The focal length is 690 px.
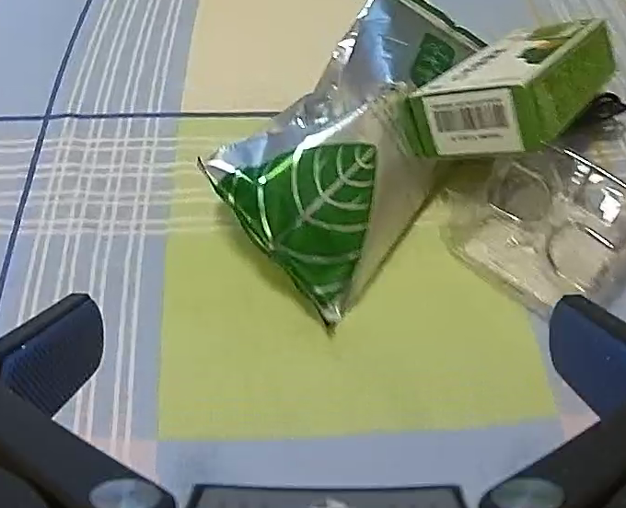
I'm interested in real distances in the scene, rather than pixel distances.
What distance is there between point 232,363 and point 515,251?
0.411 ft

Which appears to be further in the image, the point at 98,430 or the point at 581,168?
the point at 581,168

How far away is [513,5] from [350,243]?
23.5 cm

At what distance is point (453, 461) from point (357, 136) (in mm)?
133

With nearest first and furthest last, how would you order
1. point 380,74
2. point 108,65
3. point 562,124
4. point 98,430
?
point 98,430 → point 562,124 → point 380,74 → point 108,65

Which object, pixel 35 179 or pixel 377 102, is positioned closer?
pixel 377 102

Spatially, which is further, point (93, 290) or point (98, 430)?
point (93, 290)

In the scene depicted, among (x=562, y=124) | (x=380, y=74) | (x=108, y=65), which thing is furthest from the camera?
(x=108, y=65)

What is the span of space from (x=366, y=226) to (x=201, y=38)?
6.94 inches

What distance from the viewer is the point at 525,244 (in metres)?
0.281

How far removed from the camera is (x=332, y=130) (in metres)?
0.276

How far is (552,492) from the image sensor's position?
0.065 m

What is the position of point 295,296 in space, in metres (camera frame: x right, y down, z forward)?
(-0.007, 0.017, 0.280)

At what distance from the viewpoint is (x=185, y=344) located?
0.868 ft

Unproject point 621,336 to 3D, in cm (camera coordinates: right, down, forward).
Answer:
(5.4, 1.6, 11.2)

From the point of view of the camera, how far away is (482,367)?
261 millimetres

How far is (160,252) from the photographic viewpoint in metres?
0.291

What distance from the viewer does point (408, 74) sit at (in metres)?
0.298

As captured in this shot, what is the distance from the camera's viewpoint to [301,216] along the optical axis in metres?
0.269

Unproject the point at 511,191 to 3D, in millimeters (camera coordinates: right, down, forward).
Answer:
(85, -25, 287)

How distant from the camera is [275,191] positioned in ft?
0.880

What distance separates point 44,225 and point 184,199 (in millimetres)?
66

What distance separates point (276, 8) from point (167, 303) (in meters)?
0.213
